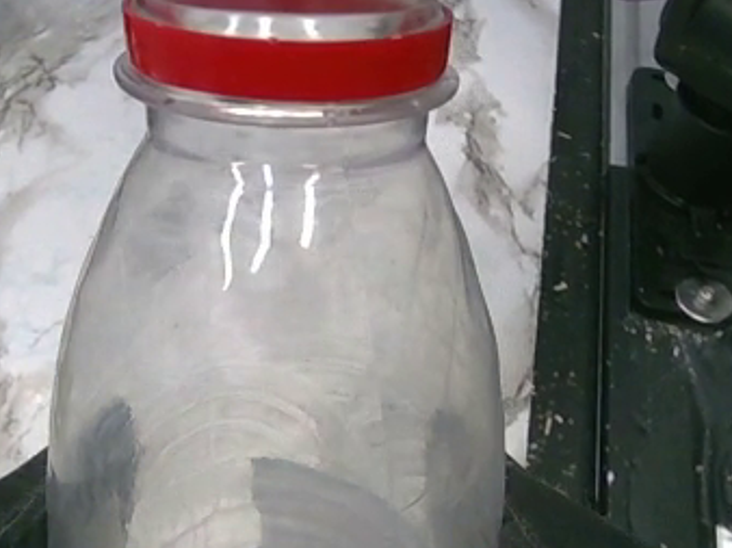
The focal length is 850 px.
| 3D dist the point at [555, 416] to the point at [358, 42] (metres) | 0.358 |
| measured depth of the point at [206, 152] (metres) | 0.077 |
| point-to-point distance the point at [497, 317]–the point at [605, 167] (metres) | 0.142 |
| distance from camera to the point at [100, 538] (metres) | 0.086 |
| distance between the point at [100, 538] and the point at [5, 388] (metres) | 0.329 |
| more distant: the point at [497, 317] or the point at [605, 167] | point at [605, 167] |
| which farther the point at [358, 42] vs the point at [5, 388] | point at [5, 388] |
